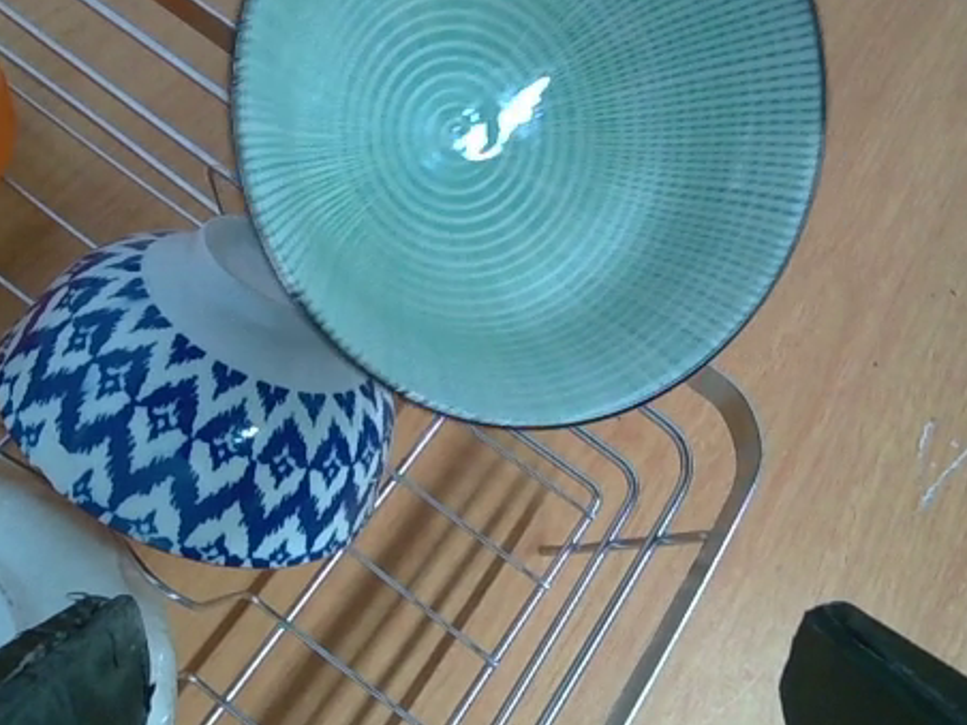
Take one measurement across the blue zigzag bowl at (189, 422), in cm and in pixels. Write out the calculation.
Actual size ≈ 10.2 cm
Edge pixels: (73, 266), (318, 561)
Apparent size = √((318 - 73)² + (561 - 266)²) = 383 px
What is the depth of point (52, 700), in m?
0.075
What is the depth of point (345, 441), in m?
0.223
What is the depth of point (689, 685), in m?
0.306
